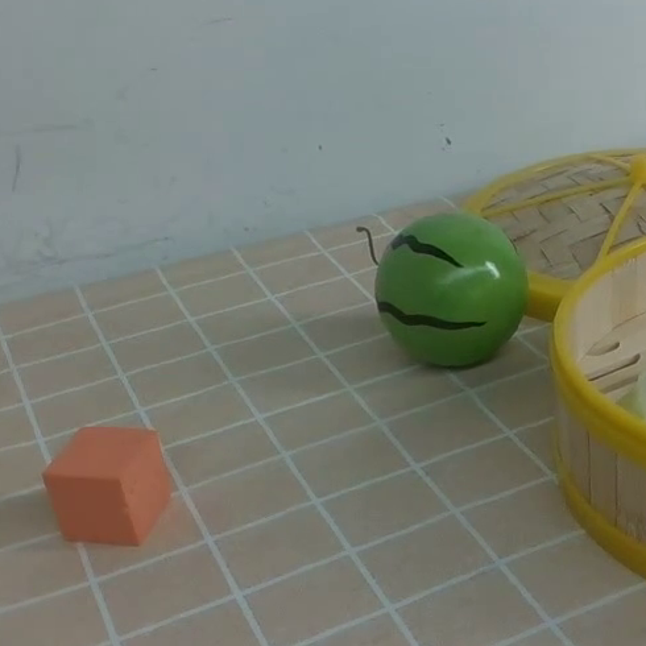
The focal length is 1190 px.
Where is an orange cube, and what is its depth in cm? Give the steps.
Location: (108, 473)
Edges: (45, 486), (170, 486)
Size in the image = 170 - 45 = 125 px
Physical size: about 5.2 cm
Distance from the camera = focal length * physical size / size in the image = 1190 * 5.2 / 125 = 49.5 cm
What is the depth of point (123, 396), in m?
0.60
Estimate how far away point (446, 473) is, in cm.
52.3
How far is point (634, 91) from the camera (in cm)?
82.6
